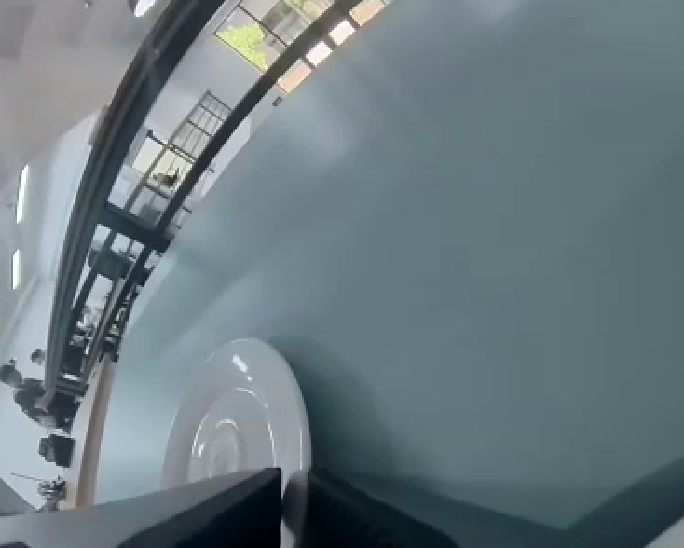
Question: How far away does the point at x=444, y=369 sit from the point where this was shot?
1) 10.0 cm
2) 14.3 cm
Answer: 1

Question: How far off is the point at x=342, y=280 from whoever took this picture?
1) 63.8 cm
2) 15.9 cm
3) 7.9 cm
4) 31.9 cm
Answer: 2

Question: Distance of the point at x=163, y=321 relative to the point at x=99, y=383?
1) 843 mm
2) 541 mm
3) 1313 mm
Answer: 1

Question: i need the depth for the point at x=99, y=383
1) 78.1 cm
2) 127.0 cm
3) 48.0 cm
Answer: 1

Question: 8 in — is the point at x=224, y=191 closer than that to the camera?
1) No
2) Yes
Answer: 1

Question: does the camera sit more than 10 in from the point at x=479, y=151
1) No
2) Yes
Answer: 1

